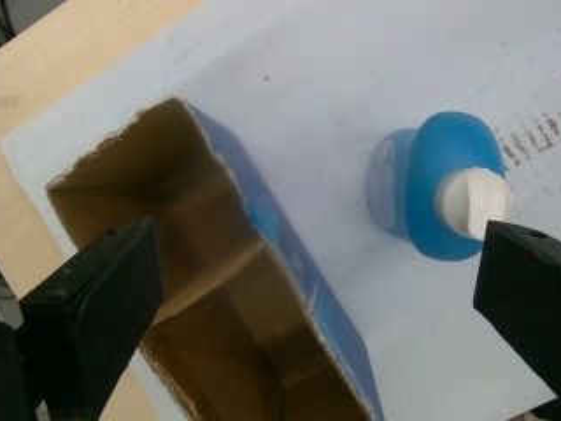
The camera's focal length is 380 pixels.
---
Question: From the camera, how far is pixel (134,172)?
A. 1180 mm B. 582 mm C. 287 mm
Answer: C

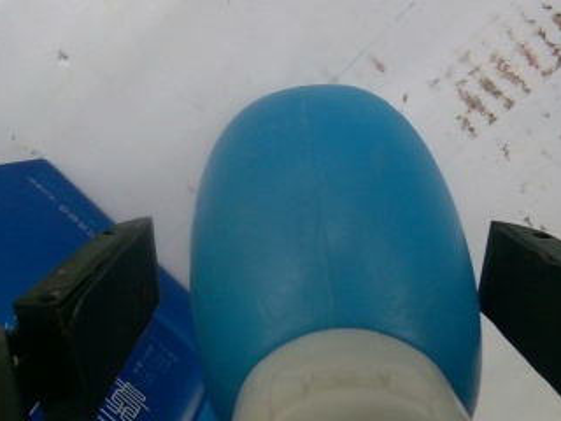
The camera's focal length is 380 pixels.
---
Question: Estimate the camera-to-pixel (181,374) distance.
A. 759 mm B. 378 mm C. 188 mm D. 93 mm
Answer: C

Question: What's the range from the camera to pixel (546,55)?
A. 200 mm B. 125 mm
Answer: A

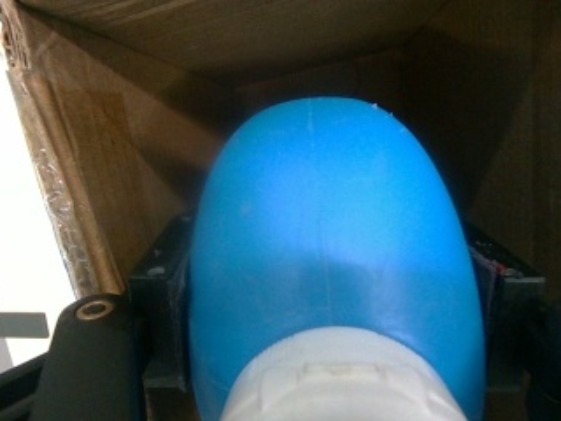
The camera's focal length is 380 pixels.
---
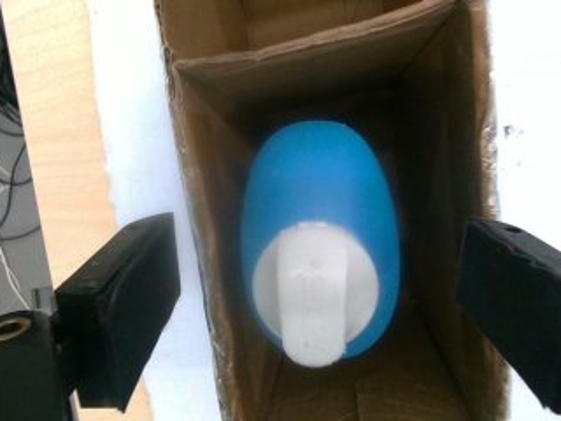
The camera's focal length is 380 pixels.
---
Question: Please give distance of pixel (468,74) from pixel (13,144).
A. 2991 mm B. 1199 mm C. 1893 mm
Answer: B

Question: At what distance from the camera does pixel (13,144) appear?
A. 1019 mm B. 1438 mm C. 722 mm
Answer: A

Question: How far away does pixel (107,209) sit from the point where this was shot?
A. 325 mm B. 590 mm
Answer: A

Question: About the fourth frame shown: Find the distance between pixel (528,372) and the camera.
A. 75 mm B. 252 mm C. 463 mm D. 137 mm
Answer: A

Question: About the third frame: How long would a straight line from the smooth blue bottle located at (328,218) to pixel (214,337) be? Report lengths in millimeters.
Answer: 31 mm

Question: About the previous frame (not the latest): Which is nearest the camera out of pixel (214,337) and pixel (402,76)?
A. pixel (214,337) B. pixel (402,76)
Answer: A

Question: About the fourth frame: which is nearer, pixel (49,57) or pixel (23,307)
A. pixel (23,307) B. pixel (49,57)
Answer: B

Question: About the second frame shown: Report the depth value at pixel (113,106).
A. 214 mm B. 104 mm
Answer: A

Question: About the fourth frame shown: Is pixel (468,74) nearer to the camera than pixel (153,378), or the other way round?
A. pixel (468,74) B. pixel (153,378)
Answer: A

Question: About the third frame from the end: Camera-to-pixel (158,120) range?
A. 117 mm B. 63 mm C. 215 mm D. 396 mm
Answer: C

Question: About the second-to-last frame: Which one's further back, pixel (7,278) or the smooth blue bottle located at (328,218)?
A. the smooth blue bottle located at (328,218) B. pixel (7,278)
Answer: B

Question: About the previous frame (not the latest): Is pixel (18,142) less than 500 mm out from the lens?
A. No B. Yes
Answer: B

